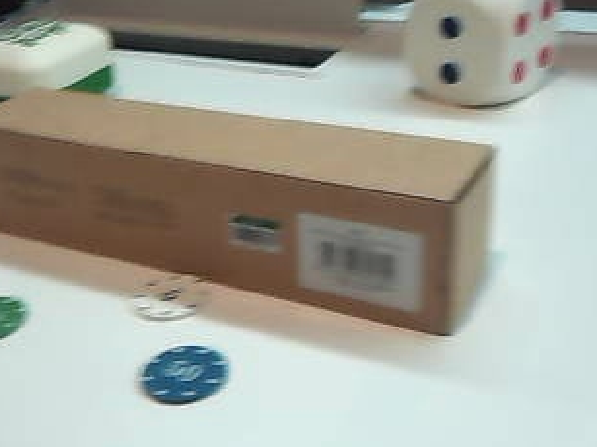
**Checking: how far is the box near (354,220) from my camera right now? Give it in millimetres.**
That's 390 mm.

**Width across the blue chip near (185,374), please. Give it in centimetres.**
3.7 cm or so.

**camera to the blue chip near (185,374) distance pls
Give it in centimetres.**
Maybe 38.2 cm.

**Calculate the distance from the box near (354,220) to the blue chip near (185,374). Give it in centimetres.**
roughly 10.0 cm

